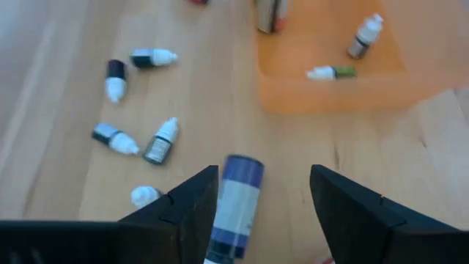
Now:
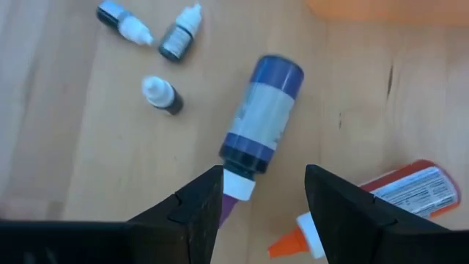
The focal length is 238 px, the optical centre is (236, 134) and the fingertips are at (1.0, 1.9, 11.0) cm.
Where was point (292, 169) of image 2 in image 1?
[268, 246]
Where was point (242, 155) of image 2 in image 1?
[220, 245]
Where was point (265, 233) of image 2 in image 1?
out of view
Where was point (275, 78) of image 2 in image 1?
[241, 175]
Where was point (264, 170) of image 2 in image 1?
[241, 255]
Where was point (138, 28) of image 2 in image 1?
[126, 143]
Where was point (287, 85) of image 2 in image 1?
[251, 178]
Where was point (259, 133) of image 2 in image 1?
[233, 223]
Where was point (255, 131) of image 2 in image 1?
[229, 222]
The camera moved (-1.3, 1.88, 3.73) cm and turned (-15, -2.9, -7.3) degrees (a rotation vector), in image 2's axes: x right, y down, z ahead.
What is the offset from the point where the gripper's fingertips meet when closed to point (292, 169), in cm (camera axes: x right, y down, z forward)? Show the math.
Same point in image 1: (268, 246)
Lens distortion: small
Without the rotation = (268, 246) rotated by (15, 2.9, 7.3) degrees = (268, 181)
Parallax in x = 268 - 292 = -24 px
Pixels from centre = 268 - 236 = 32 px
Depth = (focal length * move right - pixels from centre * move ahead) / parallax = (238 * (-1.3) - 32 * 3.73) / (-24) = (-309.4 - 119.36) / (-24) = -428.76 / (-24) = 17.9 cm
Right of the camera = (x - centre x) * depth / focal length = (292 - 236) * 17.9 / 238 = 4.2 cm
Down from the camera = (y - centre y) * depth / focal length = (169 - 134) * 17.9 / 238 = 2.6 cm
Offset = (right, down, depth) - fingertips = (4.2, 2.6, 17.9) - (1.0, 1.9, 11.0) = (3.2, 0.7, 6.9) cm
Between the fingers? no
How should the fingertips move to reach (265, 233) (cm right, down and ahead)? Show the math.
Same point in image 1: out of view, so can't triangulate
Estimated depth: about 16.9 cm
Right of the camera = (x - centre x) * depth / focal length = (265 - 236) * 16.9 / 238 = 2.1 cm
Down from the camera = (y - centre y) * depth / focal length = (233 - 134) * 16.9 / 238 = 7.0 cm
Offset = (right, down, depth) - fingertips = (2.1, 7.0, 16.9) - (1.0, 1.9, 11.0) = (1.1, 5.1, 5.9) cm
Between the fingers? no
